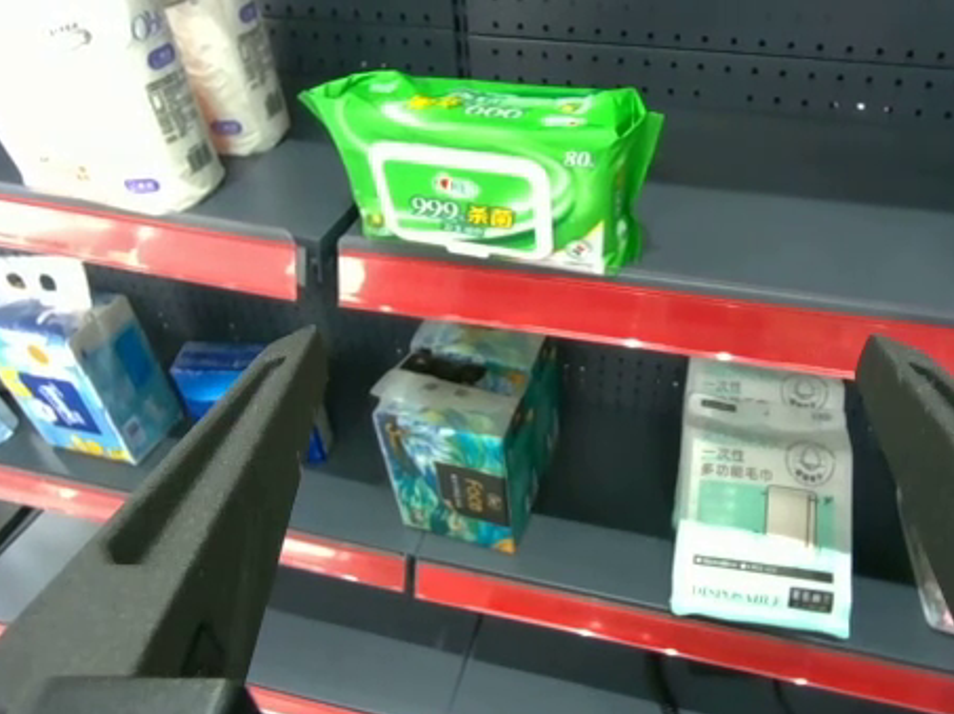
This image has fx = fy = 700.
object length the green wipes pack at (495,167): 18.3 cm
the green wipes pack at (495,167)_width: 10.5 cm
the white pack at (66,62) observed depth: 43.2 cm
lens-to-teal box at (70,357) distance: 72.0 cm
distance camera to the green wipes pack at (495,167): 39.5 cm
